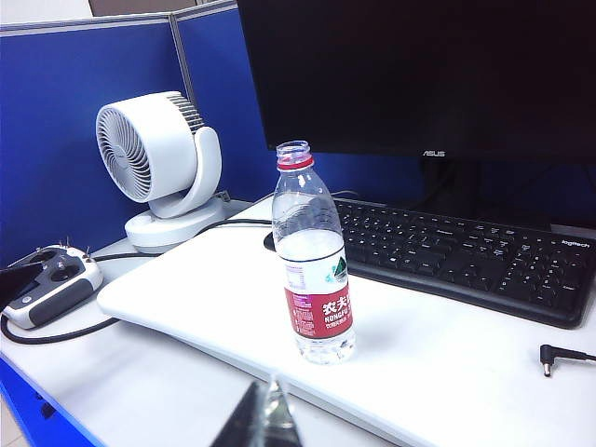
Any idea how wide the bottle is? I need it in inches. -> 2.2
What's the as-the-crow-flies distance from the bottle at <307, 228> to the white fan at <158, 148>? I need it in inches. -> 20.0
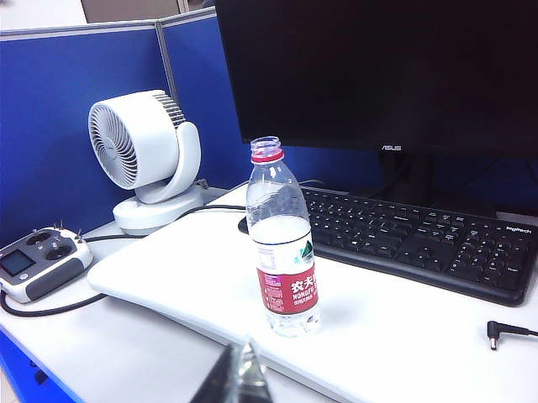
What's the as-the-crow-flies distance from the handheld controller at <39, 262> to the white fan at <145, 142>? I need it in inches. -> 11.6
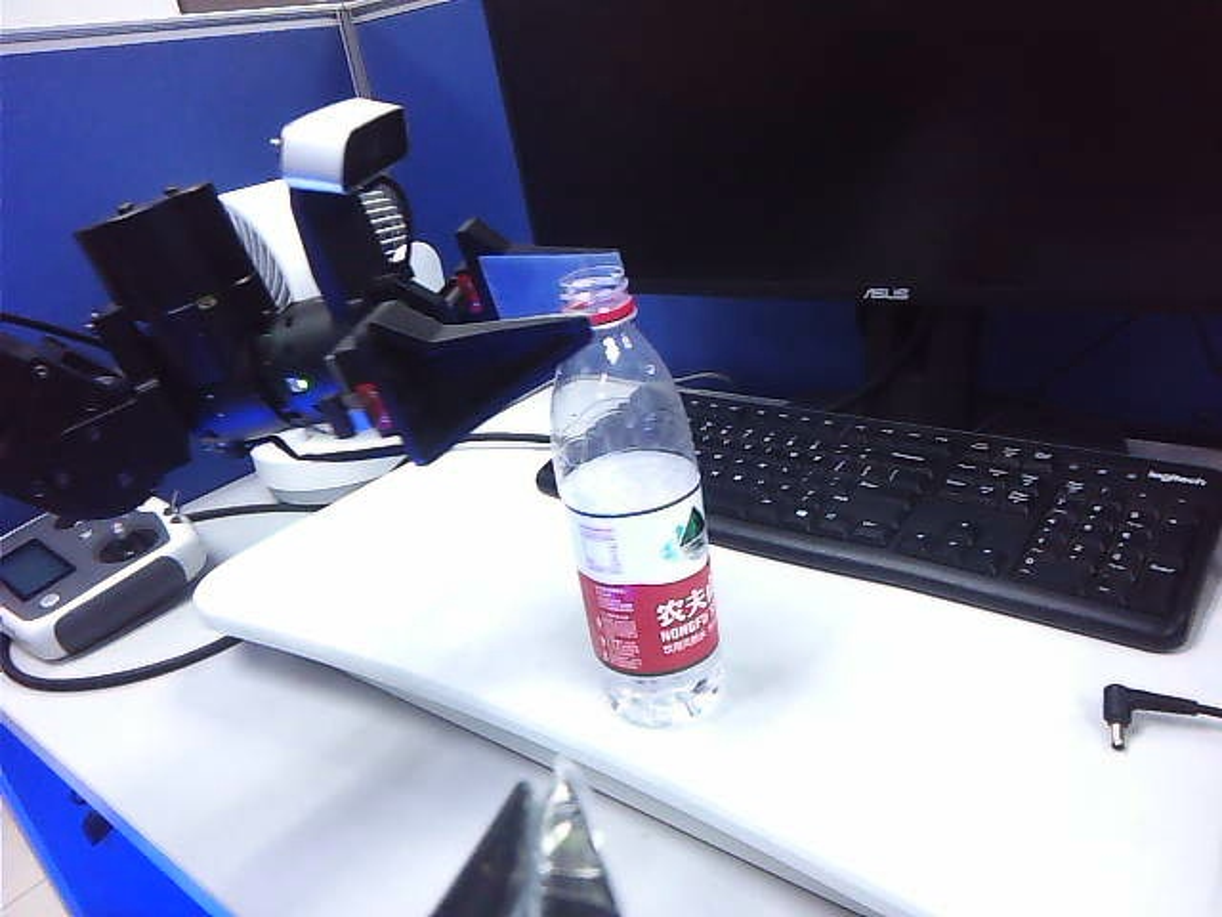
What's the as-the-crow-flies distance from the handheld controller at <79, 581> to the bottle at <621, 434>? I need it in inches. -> 21.4
